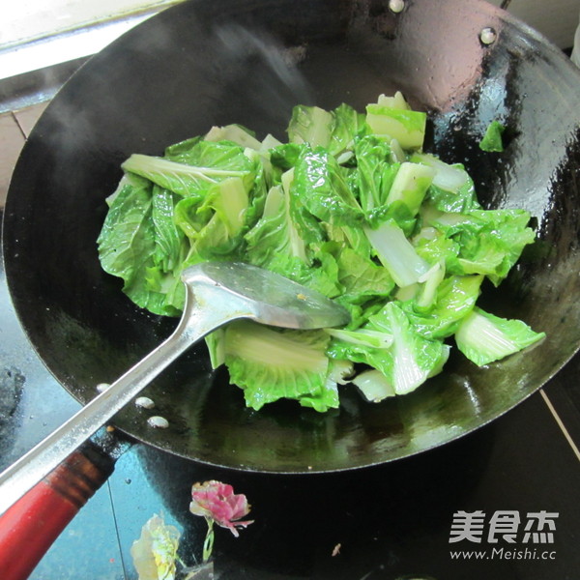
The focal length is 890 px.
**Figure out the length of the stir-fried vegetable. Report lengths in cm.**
24.0 centimetres

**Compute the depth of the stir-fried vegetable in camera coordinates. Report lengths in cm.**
47.5 centimetres

